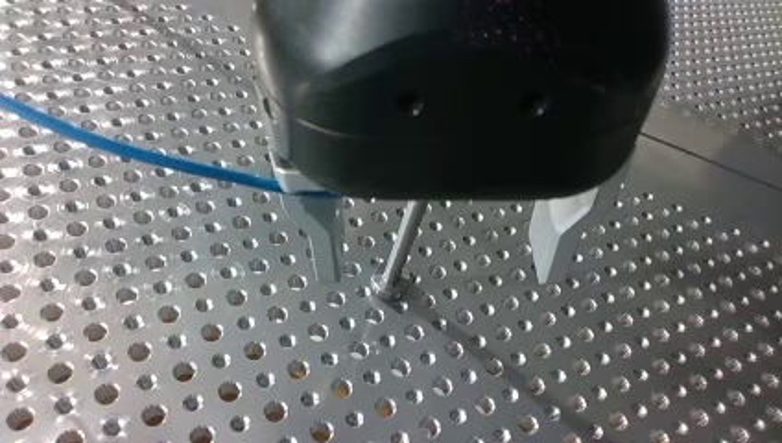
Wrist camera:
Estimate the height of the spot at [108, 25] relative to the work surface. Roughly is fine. roughly 0cm
